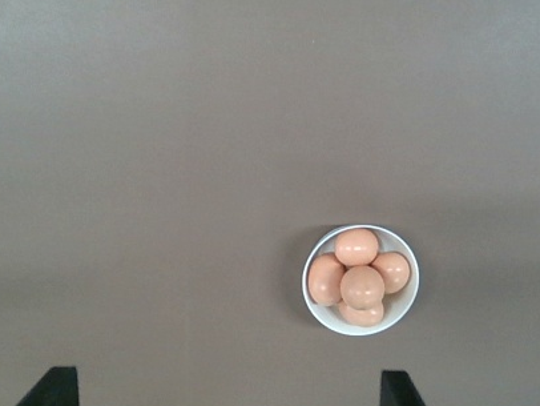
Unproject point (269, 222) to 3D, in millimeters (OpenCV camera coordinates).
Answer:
(-1, 21, 556)

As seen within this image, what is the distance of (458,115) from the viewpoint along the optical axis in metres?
0.536

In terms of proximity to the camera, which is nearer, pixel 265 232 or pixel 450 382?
pixel 265 232

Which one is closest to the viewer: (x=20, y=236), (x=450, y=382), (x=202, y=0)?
(x=202, y=0)

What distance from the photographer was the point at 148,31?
0.510 m

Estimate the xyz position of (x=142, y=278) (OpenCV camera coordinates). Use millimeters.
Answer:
(-140, 83, 566)

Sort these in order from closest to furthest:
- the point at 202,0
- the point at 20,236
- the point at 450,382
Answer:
the point at 202,0
the point at 20,236
the point at 450,382

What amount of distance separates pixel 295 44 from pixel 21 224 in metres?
0.346

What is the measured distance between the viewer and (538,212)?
56.2 cm

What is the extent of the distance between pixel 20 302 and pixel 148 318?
0.465 feet

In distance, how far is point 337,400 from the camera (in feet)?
1.978

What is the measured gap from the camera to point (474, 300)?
58.1cm

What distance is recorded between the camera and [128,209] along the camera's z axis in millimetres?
549

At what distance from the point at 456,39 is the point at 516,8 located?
0.067 meters

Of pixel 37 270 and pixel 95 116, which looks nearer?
pixel 95 116

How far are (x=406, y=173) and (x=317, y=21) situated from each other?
0.600ft

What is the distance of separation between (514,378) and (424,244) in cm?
20.1

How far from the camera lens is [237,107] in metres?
0.529

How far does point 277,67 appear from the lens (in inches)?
20.54

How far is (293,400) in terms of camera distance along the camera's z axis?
60.1cm

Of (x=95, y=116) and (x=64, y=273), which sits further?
(x=64, y=273)

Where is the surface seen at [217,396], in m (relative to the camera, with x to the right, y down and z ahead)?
(-0.061, 0.223, 0.598)

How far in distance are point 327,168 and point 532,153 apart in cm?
22.0
